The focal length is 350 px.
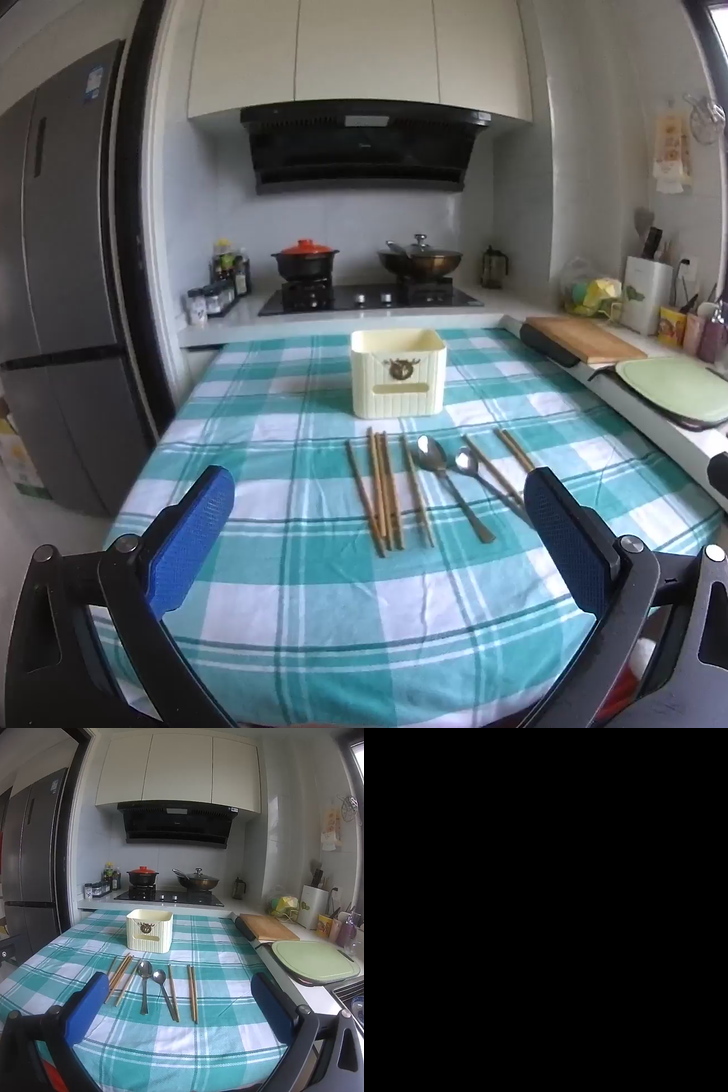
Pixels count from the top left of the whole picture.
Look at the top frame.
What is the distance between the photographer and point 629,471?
1.335 ft

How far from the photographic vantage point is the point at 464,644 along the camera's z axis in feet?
0.740

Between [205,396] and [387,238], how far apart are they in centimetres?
110.0

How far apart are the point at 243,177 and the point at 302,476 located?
136.0 centimetres

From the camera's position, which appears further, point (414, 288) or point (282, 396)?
point (414, 288)

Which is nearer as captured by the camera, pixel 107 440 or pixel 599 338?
pixel 599 338

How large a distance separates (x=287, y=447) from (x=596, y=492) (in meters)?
0.479

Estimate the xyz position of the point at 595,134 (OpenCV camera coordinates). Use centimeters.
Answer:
(83.5, -85.0, 84.0)

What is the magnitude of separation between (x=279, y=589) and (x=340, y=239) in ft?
4.590

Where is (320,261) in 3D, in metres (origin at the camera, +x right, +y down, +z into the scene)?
(-0.154, -0.360, 1.174)

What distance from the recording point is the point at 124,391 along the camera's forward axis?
93.5cm

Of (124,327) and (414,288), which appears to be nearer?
(124,327)

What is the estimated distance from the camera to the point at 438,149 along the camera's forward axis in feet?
3.890

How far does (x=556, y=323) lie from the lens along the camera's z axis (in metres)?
0.877

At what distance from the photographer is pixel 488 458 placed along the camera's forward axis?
48.6cm

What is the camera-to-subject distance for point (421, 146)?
1.178 m

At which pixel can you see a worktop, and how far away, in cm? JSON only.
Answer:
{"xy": [324, 616], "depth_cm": 26.5}

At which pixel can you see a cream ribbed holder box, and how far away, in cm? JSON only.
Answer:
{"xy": [398, 381], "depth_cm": 57.9}

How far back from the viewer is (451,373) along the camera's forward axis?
77.3 centimetres
